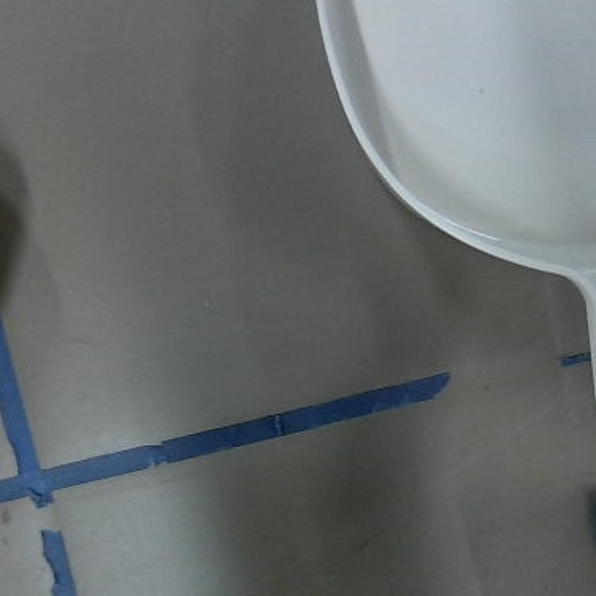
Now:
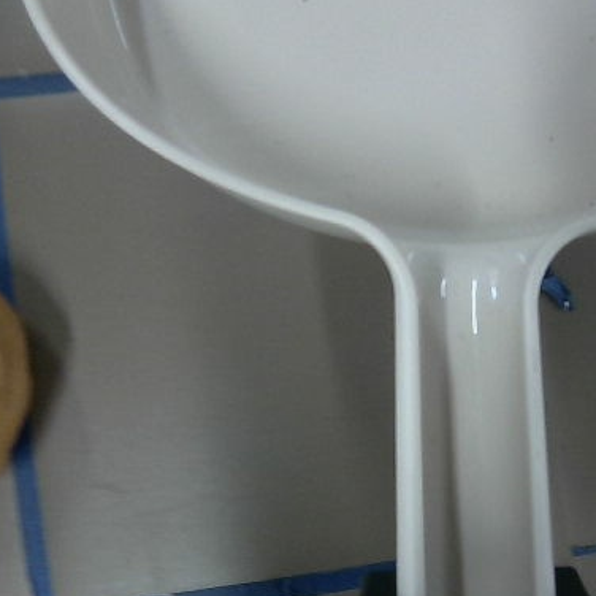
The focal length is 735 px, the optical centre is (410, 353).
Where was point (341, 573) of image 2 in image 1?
[331, 405]
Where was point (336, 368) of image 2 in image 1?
[304, 198]
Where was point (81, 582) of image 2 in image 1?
[65, 440]
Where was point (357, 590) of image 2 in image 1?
[349, 421]
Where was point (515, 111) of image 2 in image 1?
out of view
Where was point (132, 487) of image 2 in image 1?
[105, 338]
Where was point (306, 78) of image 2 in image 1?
out of view
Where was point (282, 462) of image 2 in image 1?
[259, 299]
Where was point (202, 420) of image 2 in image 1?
[170, 264]
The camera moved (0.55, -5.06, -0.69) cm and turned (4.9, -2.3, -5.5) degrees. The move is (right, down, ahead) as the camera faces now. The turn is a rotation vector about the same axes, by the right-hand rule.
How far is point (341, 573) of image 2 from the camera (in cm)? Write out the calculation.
In image 1: (331, 405)
Lens distortion: small
Corrected for the turn = (331, 405) rotated by (-4.9, 2.3, 5.5) degrees = (352, 462)
Parallax in y = 462 - 573 = -111 px
Pixels from centre = 462 - 353 = 109 px
Depth = (focal length * move down - pixels from centre * move ahead) / parallax = (735 * (-5.06) - 109 * (-0.69)) / (-111) = (-3719.1 - (-75.21)) / (-111) = -3643.89 / (-111) = 32.8 cm
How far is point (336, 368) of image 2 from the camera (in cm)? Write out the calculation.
In image 1: (304, 198)
Lens distortion: small
Corrected for the turn = (304, 198) rotated by (-4.9, 2.3, 5.5) degrees = (347, 255)
Parallax in y = 255 - 368 = -113 px
Pixels from centre = 255 - 353 = -98 px
Depth = (focal length * move down - pixels from centre * move ahead) / parallax = (735 * (-5.06) - (-98) * (-0.69)) / (-113) = (-3719.1 - 67.62) / (-113) = -3786.72 / (-113) = 33.5 cm
